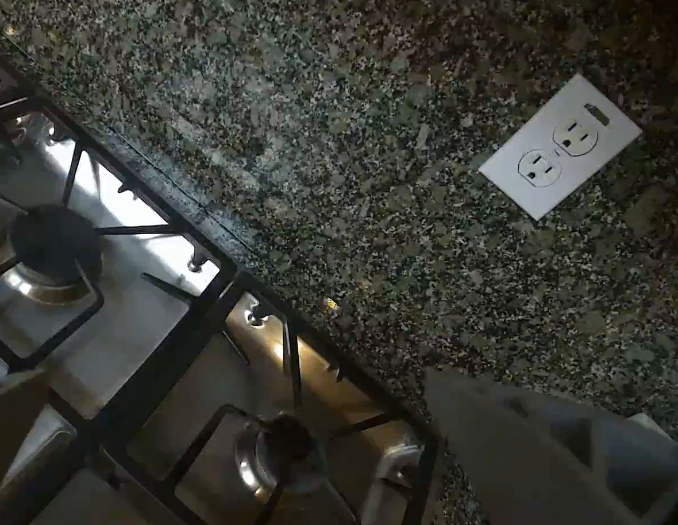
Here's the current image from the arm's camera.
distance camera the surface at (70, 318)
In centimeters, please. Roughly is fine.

43

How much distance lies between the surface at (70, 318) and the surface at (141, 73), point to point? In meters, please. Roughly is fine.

0.29

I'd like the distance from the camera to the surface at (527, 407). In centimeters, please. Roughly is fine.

10

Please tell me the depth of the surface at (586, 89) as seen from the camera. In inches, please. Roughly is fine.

17

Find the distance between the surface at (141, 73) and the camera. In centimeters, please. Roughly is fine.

57

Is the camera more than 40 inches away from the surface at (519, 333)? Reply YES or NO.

NO

